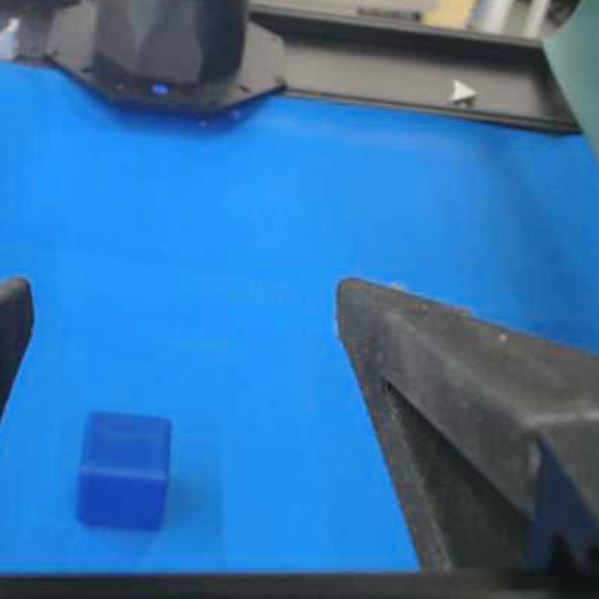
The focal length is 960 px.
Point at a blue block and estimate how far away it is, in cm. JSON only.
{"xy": [124, 469], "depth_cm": 42.1}
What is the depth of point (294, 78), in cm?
83.9
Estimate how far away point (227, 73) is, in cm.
78.7
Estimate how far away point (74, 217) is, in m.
0.641
